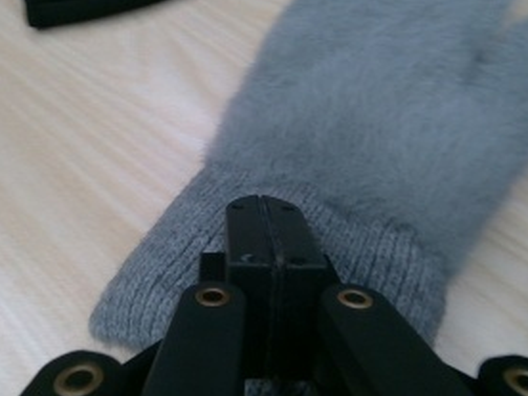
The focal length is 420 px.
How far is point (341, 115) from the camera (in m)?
0.15
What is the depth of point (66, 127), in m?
0.17
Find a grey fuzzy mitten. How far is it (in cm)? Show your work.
Location: (396, 106)
Opposite edges: (230, 105), (464, 254)
Size in the image = √((464 − 230)² + (254 − 105)²) = 277 px
Actual size ≈ 9.6 cm
Depth = focal length × actual size ÷ size in the image = 420 × 9.6 ÷ 277 = 14.6 cm
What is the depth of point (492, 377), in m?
0.06
